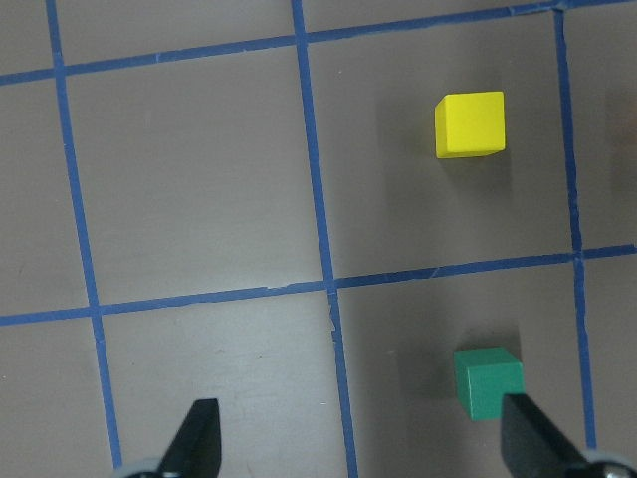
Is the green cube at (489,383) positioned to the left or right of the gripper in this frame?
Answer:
right
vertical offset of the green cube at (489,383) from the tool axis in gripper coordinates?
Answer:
down: 9.6 cm
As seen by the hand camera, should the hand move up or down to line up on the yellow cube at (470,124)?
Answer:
up
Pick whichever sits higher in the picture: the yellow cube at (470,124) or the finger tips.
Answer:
the yellow cube at (470,124)
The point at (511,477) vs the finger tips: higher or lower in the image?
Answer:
lower
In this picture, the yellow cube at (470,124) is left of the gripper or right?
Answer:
right
